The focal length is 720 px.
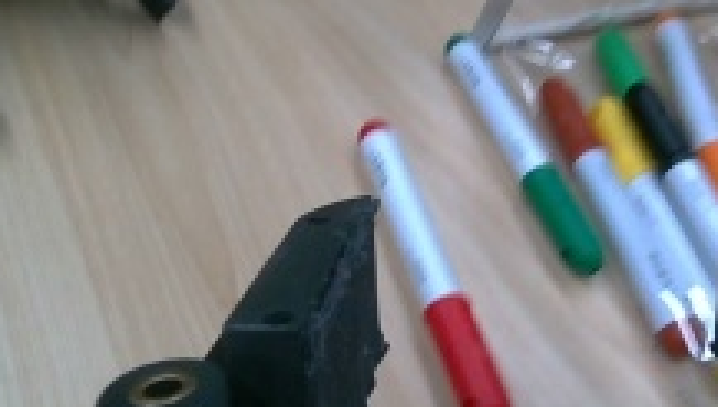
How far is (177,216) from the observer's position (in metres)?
0.285

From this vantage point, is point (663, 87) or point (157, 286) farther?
point (663, 87)

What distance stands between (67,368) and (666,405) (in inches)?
7.72

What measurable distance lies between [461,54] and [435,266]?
0.115 m

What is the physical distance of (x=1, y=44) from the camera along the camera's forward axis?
34.5 cm

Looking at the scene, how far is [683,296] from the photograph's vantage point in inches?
9.47

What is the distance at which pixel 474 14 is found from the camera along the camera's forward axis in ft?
1.183

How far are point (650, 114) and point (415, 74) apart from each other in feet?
0.359

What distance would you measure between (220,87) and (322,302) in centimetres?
26.5

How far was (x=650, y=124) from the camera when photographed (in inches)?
10.87

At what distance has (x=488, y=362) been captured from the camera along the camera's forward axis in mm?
229

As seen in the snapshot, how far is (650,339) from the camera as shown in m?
0.247

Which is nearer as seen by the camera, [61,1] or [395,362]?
[395,362]

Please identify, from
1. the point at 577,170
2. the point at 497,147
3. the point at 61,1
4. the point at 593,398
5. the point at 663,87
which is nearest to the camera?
the point at 593,398

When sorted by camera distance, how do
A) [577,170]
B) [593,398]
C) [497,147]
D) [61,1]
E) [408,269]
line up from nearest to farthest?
[593,398]
[408,269]
[577,170]
[497,147]
[61,1]

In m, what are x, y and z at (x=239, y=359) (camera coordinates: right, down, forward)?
(-0.011, 0.015, 0.073)

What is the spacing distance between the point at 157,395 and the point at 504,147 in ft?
0.781

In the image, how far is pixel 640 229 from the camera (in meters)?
0.259

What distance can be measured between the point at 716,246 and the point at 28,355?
0.771 ft

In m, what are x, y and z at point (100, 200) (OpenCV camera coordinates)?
(-0.094, -0.001, 0.290)

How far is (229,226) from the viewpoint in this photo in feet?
0.923

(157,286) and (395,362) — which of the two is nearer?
(395,362)

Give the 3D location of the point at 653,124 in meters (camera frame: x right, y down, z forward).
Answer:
(0.119, -0.032, 0.275)
